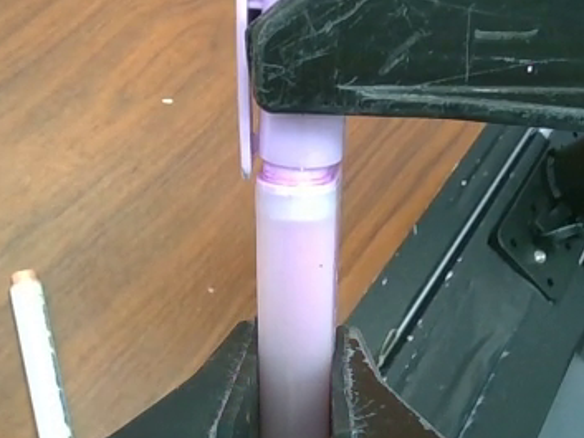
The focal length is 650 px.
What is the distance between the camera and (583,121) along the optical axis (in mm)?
93

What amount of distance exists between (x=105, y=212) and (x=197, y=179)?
0.055 meters

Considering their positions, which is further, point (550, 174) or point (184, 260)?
point (550, 174)

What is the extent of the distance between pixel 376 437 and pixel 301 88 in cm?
4.9

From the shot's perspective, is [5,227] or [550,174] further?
[550,174]

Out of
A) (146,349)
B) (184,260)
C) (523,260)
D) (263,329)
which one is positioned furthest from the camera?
(523,260)

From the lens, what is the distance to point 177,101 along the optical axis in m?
0.374

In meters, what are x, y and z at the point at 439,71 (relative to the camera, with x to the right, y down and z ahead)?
(0.021, -0.021, 0.093)

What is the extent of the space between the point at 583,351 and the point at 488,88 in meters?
0.413

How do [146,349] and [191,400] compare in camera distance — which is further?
[146,349]

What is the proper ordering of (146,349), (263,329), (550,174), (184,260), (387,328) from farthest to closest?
(550,174), (387,328), (184,260), (146,349), (263,329)

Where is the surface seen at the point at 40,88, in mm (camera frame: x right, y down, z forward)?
(-129, -67, 340)

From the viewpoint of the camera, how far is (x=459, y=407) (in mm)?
385

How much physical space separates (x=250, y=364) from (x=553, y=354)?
14.79 inches

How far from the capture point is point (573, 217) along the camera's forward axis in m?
0.473

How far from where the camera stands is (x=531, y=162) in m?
0.493

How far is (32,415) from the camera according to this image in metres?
0.287

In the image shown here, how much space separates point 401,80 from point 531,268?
389mm

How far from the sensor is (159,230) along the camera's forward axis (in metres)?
0.343

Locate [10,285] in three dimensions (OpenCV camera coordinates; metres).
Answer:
(-0.128, 0.030, 0.301)

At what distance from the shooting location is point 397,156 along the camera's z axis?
43.9 centimetres

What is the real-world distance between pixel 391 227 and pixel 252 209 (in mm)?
97

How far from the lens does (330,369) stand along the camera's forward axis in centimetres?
12.2
